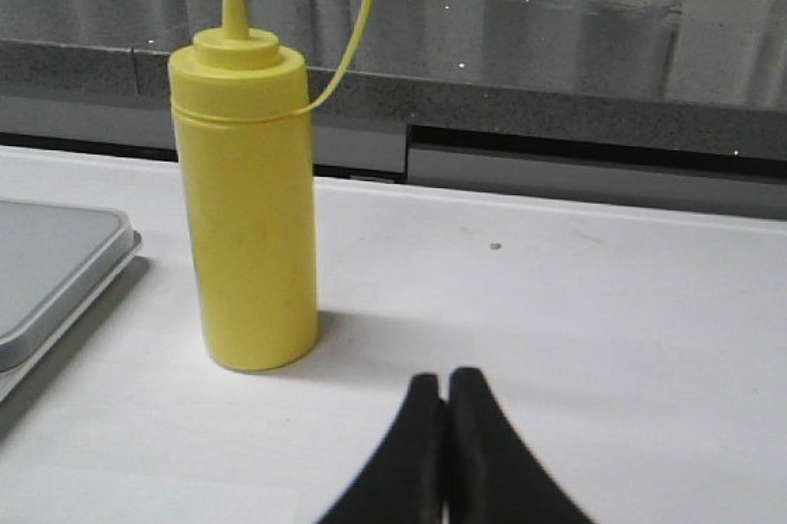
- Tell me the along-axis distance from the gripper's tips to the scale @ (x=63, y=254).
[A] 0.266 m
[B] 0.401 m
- A
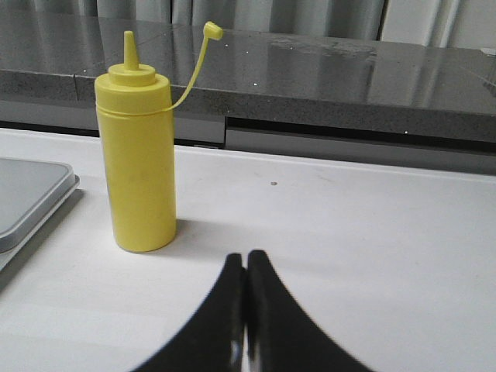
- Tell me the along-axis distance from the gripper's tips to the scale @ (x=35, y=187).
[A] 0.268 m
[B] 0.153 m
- A
